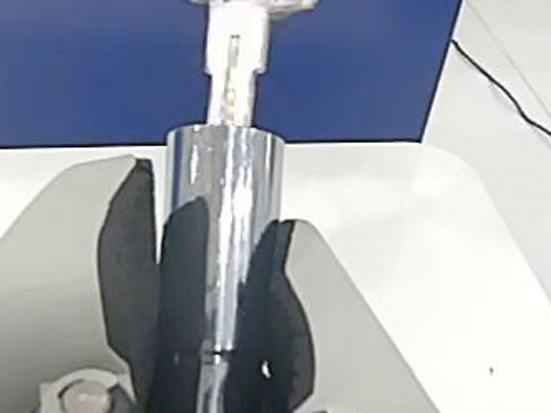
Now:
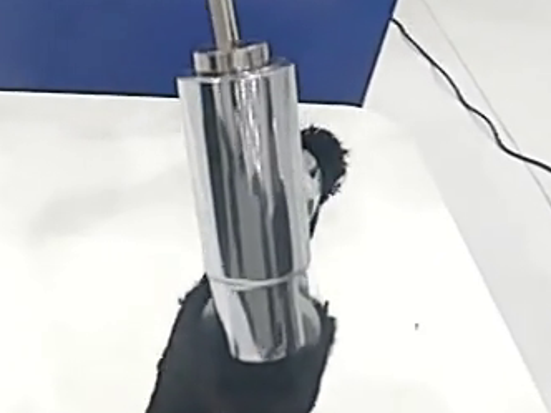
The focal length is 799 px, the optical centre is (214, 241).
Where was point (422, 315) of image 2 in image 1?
[495, 359]
